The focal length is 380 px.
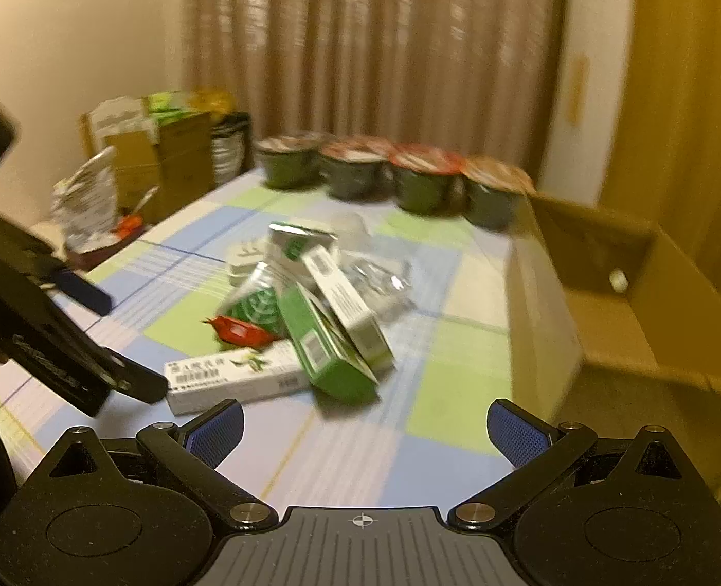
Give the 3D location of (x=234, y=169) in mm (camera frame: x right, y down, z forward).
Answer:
(-554, -548, 1573)

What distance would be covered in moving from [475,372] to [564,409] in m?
0.151

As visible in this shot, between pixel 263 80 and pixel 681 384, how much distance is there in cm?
183.7

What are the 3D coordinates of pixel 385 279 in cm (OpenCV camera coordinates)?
(2.8, -1.6, 43.9)

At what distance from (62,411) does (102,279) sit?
0.246m

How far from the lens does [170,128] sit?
3.650ft

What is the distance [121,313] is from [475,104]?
57.54 inches

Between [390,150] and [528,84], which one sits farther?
[528,84]

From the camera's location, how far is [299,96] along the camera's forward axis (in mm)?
1520

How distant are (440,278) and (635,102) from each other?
1.905 feet

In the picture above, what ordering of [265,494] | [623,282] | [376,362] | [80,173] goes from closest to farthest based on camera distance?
[265,494] → [376,362] → [623,282] → [80,173]

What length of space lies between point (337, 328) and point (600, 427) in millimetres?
223

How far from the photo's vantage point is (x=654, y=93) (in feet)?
1.721

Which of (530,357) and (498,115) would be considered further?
(498,115)

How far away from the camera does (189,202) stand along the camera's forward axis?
4.375 ft

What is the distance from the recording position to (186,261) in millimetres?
496

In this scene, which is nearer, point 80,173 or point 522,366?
point 522,366

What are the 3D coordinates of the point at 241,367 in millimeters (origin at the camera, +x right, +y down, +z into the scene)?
(-98, 60, 301)

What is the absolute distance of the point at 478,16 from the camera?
1.176m

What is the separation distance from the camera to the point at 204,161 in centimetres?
137.8

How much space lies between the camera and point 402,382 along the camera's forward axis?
1.118ft

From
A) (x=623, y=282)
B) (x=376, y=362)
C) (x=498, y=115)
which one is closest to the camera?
(x=376, y=362)

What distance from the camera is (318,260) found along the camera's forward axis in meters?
0.359
